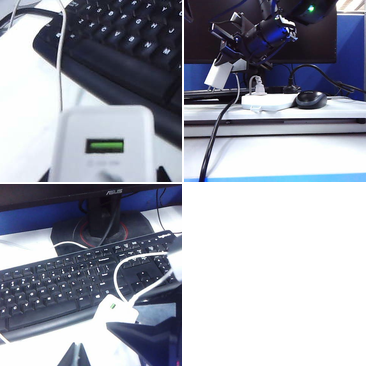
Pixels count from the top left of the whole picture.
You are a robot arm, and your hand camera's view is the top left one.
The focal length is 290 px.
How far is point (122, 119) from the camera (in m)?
0.096
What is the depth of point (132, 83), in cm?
20.1
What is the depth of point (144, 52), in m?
0.217
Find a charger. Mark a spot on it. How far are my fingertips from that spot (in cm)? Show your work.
Where the fingertips would meet: at (106, 172), depth ≈ 9.6 cm
Charger: at (102, 160), depth ≈ 8.8 cm
Ahead = object depth - fingertip depth = 8.8 - 9.6 = -0.8 cm
Right of the fingertips ≈ -0.1 cm
Down from the fingertips ≈ -0.7 cm
Straight-line distance = sqrt(ahead^2 + right^2 + down^2) = sqrt((-0.8)^2 + (-0.1)^2 + (-0.7)^2) = 1.1 cm
